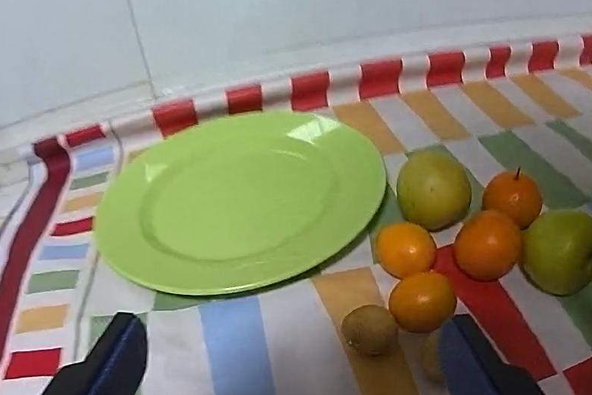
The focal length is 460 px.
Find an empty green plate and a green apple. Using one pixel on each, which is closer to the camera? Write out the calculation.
Empty green plate: at (240, 197), depth ≈ 35.1 cm
Green apple: at (562, 252), depth ≈ 21.4 cm
Compare the depths: 21.4 < 35.1
Answer: green apple
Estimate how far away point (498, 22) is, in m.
0.46
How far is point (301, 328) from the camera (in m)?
0.25
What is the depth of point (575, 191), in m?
0.30
